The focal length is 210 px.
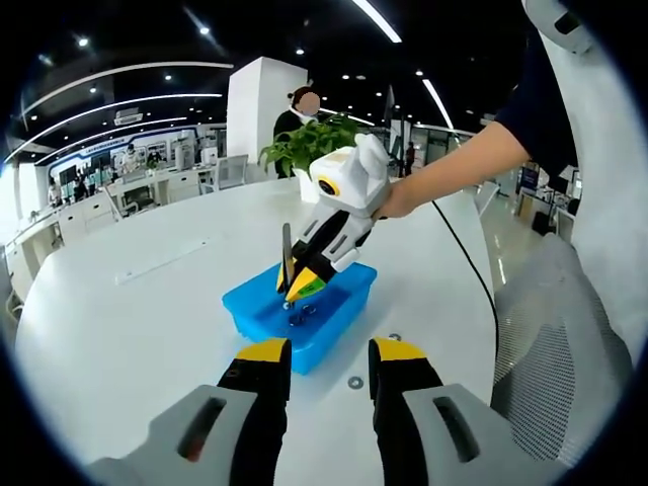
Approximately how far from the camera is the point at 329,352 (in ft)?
0.71

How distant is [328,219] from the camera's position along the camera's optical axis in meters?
0.26

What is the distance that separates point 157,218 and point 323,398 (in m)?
0.82

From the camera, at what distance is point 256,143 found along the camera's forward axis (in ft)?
9.24

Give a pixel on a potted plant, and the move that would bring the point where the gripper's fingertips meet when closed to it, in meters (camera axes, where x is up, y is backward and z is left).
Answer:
[305,147], offset (0.382, -0.546, 0.080)

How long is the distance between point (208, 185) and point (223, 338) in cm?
256.6

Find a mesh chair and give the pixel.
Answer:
(547, 345)

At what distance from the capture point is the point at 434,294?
0.32 m

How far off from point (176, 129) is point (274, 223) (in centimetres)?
611.6

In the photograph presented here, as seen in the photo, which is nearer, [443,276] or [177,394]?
[177,394]

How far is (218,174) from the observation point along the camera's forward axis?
2168 millimetres

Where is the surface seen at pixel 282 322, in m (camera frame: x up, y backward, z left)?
(-0.099, -0.254, 0.057)

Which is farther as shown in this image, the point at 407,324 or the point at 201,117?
the point at 201,117

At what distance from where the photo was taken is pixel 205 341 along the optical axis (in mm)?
209

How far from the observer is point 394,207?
9.79 inches

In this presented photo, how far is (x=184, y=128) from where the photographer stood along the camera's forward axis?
4.26 metres

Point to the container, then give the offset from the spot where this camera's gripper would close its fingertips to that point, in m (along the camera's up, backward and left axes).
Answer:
(305,349), offset (-0.031, -0.049, 0.023)

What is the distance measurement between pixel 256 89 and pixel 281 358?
352.7cm

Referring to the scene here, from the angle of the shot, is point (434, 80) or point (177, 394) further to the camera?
point (434, 80)

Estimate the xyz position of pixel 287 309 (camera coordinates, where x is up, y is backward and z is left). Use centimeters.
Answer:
(-8.8, -27.6, 5.6)
